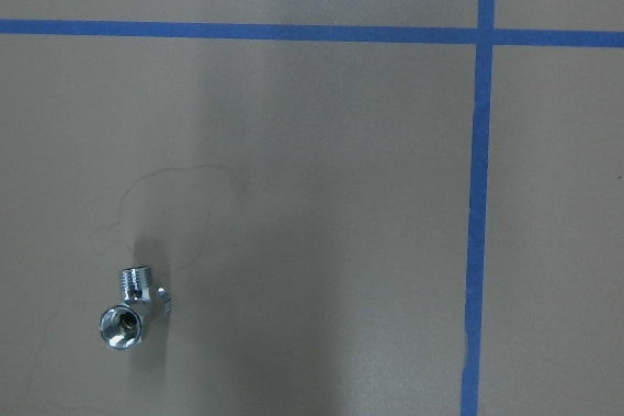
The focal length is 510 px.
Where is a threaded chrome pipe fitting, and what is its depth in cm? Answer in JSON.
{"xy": [145, 304], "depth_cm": 29.6}
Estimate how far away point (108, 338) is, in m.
0.27
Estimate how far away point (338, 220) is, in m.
0.33
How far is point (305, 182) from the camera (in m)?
0.33
